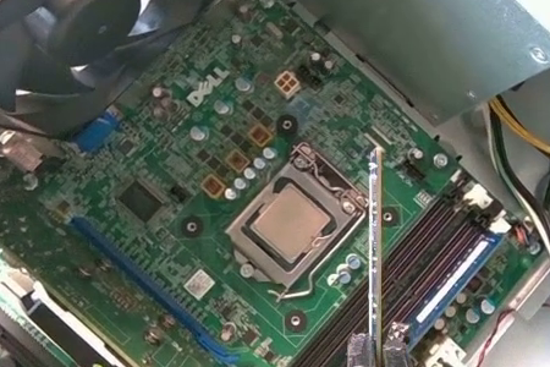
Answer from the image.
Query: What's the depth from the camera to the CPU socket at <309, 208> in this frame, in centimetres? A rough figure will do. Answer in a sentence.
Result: The distance between the lens and the CPU socket at <309, 208> is 26 centimetres.
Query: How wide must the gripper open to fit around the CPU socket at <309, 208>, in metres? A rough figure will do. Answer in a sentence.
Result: To grasp the CPU socket at <309, 208>, the gripper must open about 0.07 metres.
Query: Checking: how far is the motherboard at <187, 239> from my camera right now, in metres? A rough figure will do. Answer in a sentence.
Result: The motherboard at <187, 239> sits 0.26 metres from the camera.
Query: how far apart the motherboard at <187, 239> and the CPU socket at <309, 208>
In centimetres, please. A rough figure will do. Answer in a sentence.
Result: Taking depth into account, the motherboard at <187, 239> and the CPU socket at <309, 208> are 7 centimetres apart.
